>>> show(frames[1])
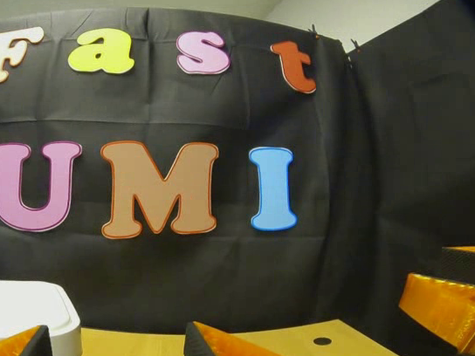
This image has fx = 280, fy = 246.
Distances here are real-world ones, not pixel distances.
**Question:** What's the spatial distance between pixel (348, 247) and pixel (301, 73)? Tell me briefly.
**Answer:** 28.3 inches or so.

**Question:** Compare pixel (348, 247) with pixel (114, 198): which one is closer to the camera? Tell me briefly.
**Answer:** Pixel (114, 198), I think.

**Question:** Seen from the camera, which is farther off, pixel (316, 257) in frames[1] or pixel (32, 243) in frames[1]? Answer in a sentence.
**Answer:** Pixel (316, 257) in frames[1] is the more distant one.

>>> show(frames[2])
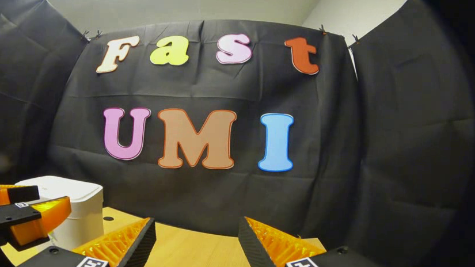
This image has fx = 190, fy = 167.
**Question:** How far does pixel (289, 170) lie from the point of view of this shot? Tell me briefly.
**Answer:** Maybe 32.3 inches.

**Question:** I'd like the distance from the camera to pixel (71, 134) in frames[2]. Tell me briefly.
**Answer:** Roughly 33.3 inches from the viewpoint.

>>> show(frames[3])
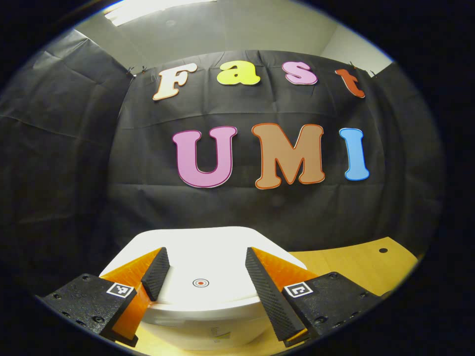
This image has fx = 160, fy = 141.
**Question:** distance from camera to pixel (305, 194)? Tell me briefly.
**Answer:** Maybe 24.4 inches.

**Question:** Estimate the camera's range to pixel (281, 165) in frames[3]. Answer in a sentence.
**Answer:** It's about 24.4 inches away.

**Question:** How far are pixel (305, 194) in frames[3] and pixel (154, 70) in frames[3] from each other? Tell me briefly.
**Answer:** Close to 48.1 inches.

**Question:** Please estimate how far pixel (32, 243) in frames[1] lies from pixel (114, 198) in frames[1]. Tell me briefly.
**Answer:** roughly 10.9 inches

